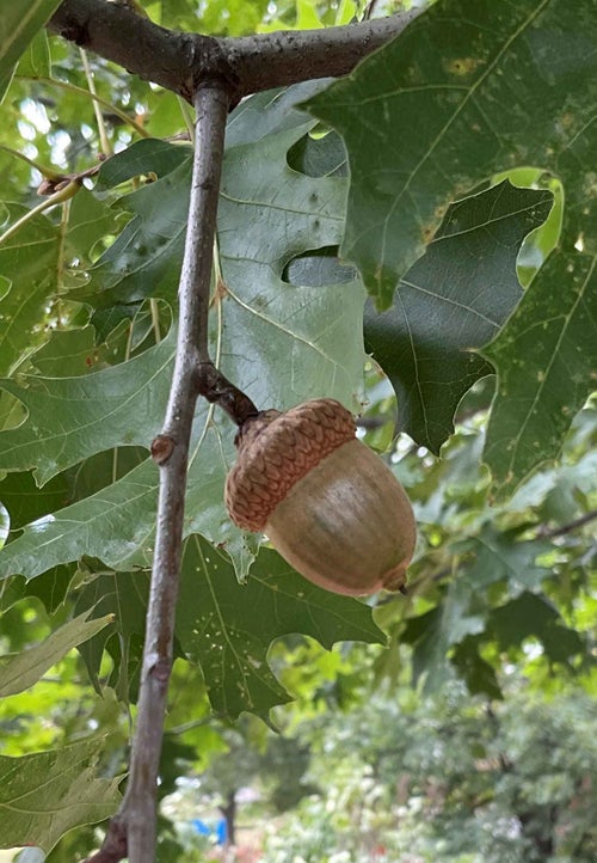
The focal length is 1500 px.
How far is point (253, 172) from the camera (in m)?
0.221
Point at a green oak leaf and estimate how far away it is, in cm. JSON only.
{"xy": [251, 261], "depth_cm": 22.1}
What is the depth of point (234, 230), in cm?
22.4
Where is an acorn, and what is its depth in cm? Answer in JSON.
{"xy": [321, 499], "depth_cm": 18.4}
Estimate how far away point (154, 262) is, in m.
0.230
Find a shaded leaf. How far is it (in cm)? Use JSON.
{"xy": [454, 306], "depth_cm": 21.3}
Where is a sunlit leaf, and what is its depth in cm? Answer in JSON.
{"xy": [253, 624], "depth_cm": 26.7}
